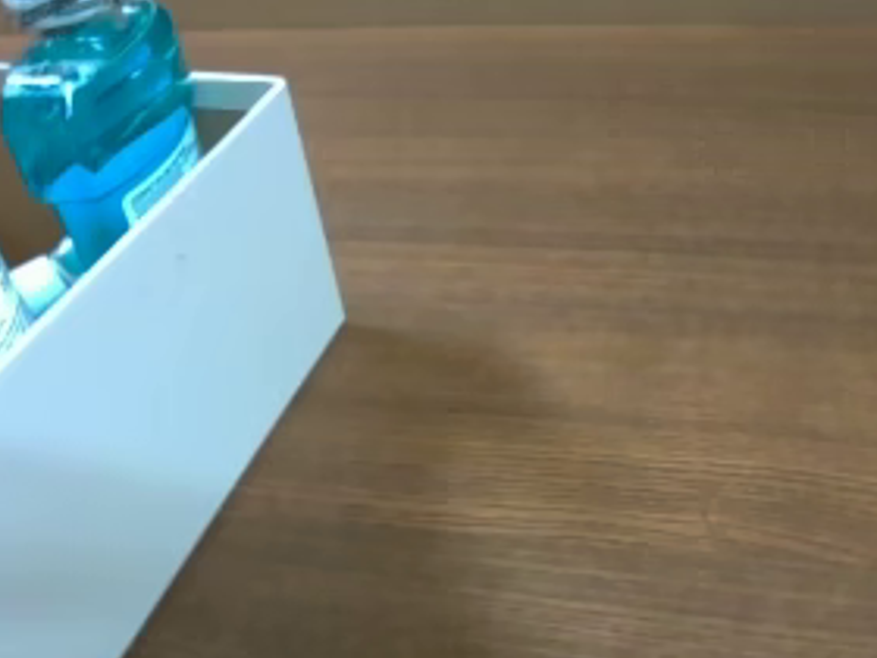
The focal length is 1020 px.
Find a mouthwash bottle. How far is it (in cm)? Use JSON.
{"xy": [98, 95], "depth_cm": 27.9}
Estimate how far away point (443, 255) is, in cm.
43.0
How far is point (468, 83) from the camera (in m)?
0.554
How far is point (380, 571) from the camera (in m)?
0.304
